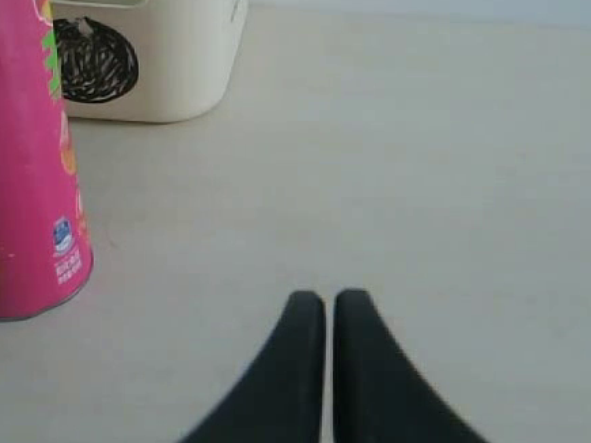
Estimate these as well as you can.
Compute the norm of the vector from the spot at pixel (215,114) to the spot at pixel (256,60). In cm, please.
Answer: 9.2 centimeters
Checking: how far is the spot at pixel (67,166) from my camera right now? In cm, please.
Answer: 31.1 centimeters
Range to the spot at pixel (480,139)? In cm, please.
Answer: 48.3 centimeters
